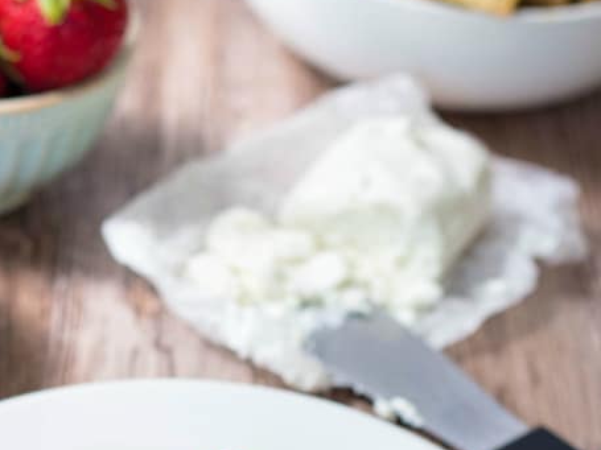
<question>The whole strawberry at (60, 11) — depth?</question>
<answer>69.7 centimeters.</answer>
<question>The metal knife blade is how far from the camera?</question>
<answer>68.8 centimeters.</answer>
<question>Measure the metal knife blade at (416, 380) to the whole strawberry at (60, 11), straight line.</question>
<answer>15.8 centimeters.</answer>
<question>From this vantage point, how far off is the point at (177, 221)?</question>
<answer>77.1 centimeters.</answer>
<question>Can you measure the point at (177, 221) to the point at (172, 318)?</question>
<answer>5.4 centimeters.</answer>
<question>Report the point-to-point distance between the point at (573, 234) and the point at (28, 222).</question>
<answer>18.9 centimeters.</answer>
